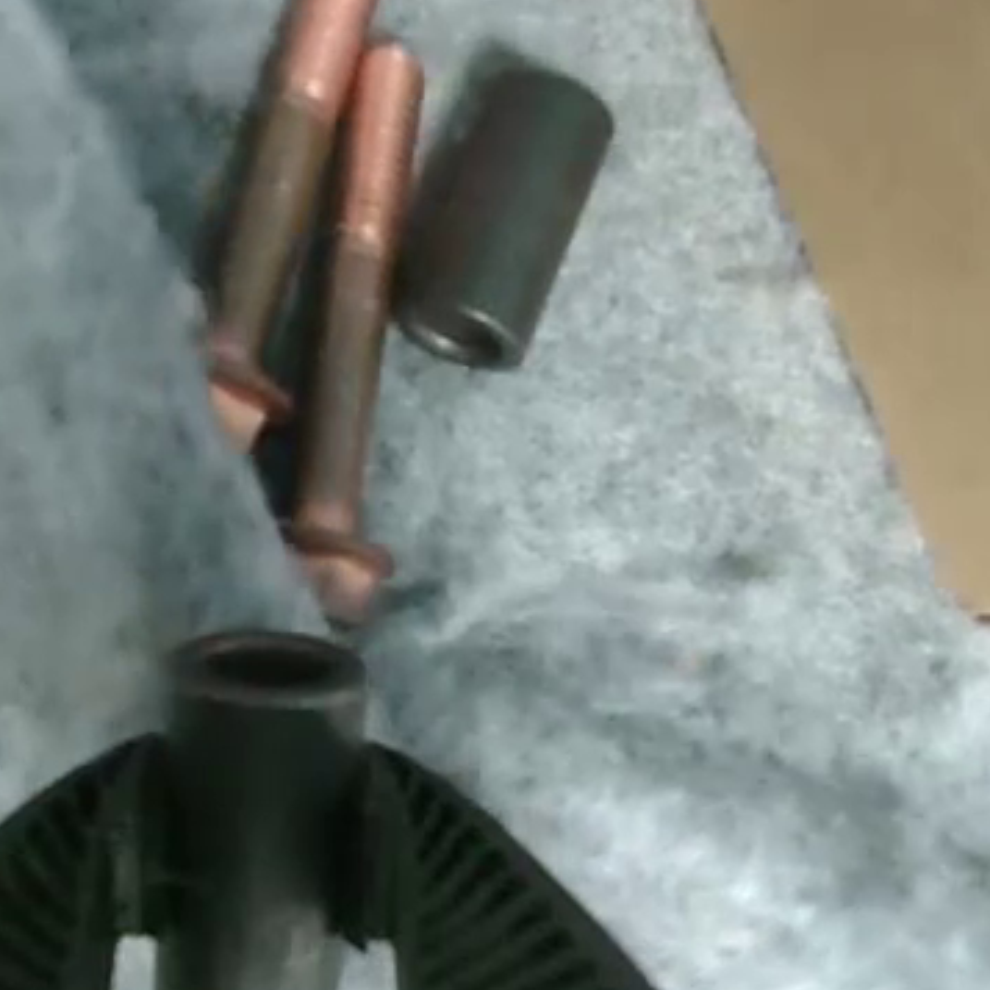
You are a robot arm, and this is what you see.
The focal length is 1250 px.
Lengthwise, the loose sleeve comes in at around 1.5 inches.
